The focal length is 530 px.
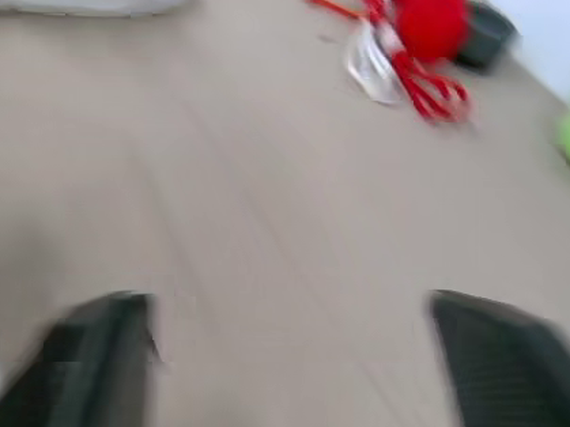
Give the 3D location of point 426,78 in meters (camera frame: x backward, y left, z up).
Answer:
(-0.483, -0.122, 0.117)

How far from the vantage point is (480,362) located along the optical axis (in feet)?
0.28

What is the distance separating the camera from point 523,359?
2.90 inches

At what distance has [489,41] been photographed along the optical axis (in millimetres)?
541

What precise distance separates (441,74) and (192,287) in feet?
1.19

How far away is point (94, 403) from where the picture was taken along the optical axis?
6.0cm

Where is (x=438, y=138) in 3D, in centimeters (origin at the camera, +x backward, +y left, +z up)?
(-43.8, -12.1, 5.9)

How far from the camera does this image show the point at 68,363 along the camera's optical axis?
0.07 m

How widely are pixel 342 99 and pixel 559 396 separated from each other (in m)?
0.37

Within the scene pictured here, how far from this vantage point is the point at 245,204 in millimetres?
303

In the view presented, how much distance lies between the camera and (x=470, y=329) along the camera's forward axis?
90mm

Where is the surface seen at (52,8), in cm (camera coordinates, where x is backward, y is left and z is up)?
(-36.5, 16.1, 14.1)

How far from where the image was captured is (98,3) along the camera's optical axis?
1.252 ft

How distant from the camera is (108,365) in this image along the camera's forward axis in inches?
2.62
